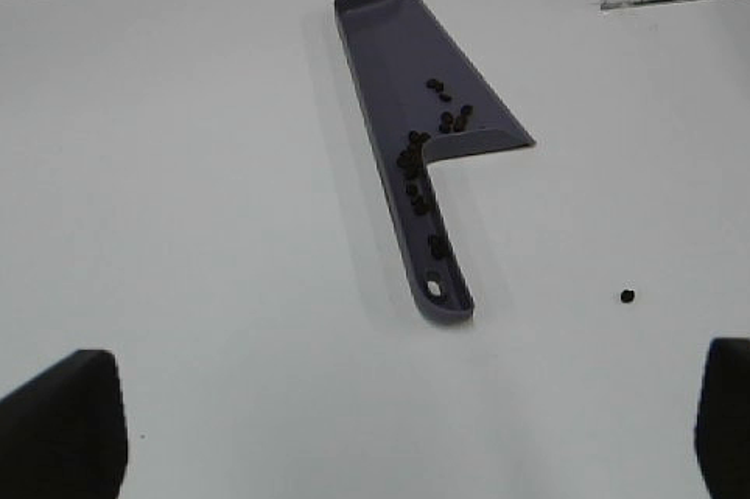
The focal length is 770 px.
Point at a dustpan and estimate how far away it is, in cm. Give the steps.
Pixel: (388, 34)
Edge pixels: (377, 164), (521, 124)
Size in the image = √((521 − 377)² + (164 − 124)²) = 149 px
True size ≈ 10.6 cm
Depth = focal length × true size / size in the image = 770 × 10.6 / 149 = 54.8 cm
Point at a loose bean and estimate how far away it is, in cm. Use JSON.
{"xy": [627, 297], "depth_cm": 44.0}
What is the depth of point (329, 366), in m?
0.410
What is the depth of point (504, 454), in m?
0.379
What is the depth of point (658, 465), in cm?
37.6
